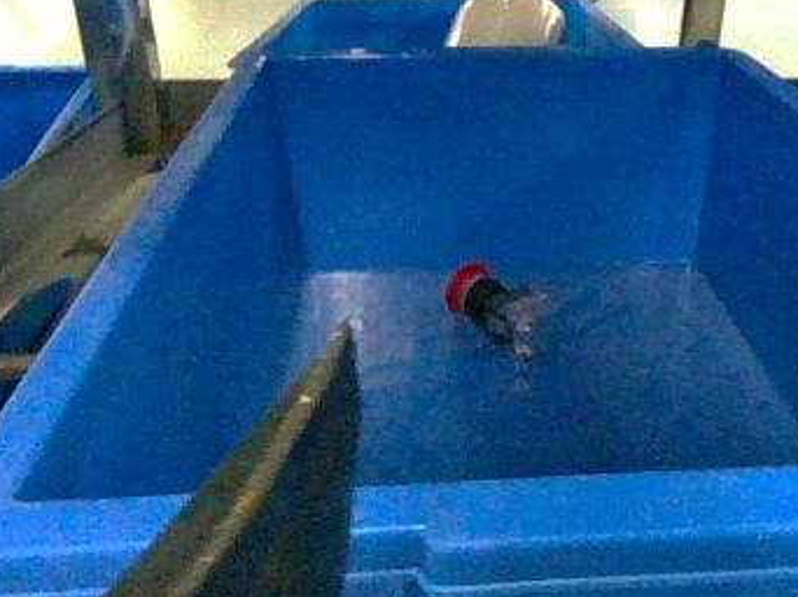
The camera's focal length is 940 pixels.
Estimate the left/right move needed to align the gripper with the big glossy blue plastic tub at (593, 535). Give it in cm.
right by 1.4 centimetres

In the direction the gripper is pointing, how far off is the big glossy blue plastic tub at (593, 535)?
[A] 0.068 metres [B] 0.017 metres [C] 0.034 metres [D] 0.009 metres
A

